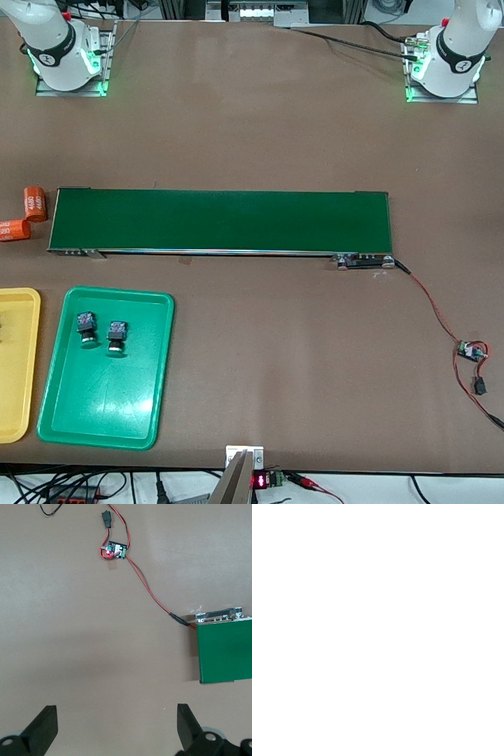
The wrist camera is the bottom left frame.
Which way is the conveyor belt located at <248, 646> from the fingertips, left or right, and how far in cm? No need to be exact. right by 29
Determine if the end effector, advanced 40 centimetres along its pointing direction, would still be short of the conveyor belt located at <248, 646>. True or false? False
